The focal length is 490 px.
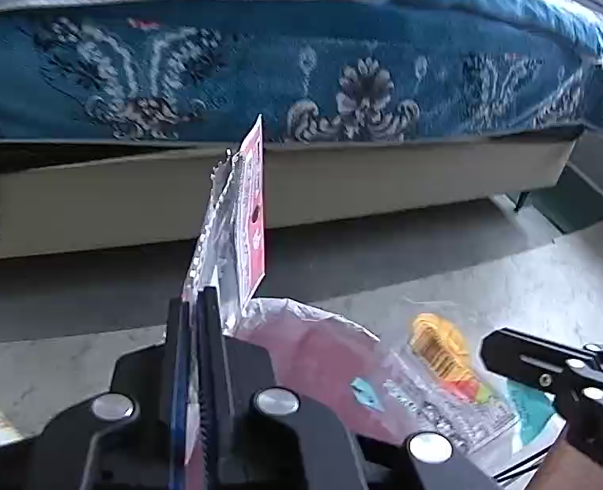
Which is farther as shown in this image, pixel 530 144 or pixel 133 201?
pixel 530 144

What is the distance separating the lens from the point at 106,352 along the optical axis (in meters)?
0.67

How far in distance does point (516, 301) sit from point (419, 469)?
1057mm

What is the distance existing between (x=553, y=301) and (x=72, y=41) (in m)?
1.10

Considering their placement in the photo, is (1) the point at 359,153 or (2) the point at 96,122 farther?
(1) the point at 359,153

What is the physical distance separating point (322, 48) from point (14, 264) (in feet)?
2.02

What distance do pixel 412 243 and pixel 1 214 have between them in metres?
0.83

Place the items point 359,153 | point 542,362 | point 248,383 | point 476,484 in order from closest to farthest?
point 476,484 < point 248,383 < point 542,362 < point 359,153

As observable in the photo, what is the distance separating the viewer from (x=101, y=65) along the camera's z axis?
1.448ft

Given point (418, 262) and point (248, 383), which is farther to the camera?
point (418, 262)

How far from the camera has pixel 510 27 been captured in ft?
2.21

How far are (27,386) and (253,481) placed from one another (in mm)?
659

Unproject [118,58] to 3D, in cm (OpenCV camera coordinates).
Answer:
(-18.2, -19.1, 44.5)

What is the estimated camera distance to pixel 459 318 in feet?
3.06

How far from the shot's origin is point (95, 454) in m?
0.07

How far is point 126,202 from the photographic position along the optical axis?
2.010ft

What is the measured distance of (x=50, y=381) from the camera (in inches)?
23.93

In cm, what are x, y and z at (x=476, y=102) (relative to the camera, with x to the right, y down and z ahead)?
(30.0, -22.4, 75.3)

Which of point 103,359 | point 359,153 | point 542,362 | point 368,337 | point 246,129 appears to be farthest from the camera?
point 359,153

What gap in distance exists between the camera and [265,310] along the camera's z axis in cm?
46.4

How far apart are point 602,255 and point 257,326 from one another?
1246mm

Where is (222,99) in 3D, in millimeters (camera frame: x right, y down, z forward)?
(-88, -167, 537)

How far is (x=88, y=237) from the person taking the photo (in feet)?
2.04
